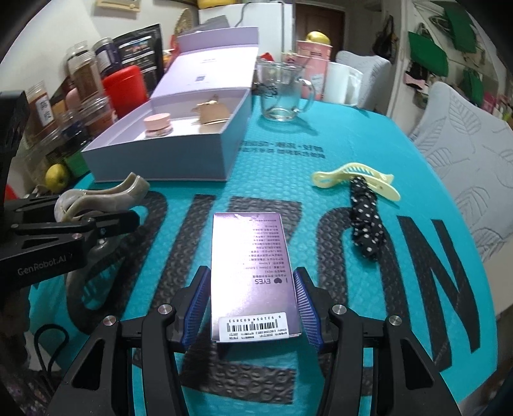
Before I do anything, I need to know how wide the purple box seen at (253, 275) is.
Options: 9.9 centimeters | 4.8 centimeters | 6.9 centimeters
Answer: 4.8 centimeters
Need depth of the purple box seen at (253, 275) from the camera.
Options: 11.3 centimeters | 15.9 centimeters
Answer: 11.3 centimeters
